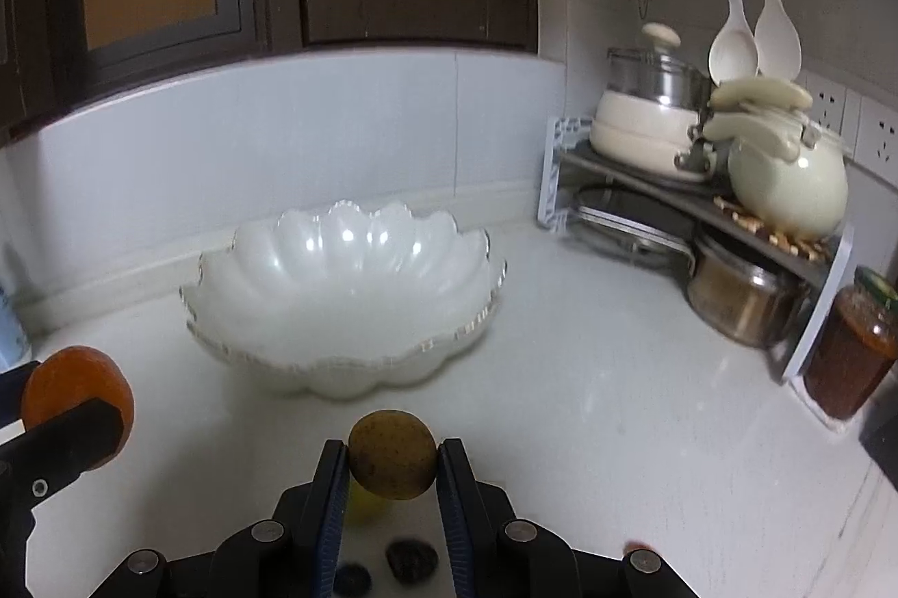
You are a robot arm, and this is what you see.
Seen from the camera, is the motion left or right when the hand shifts sideways from where the small yellow-brown fruit located at column 392, row 453 is to where the orange located at column 74, row 386 is?
=> Left
If you walked around to the far side and faced the camera, would the orange located at column 74, row 386 be on your right or left relative to the small yellow-brown fruit located at column 392, row 453?
=> Right
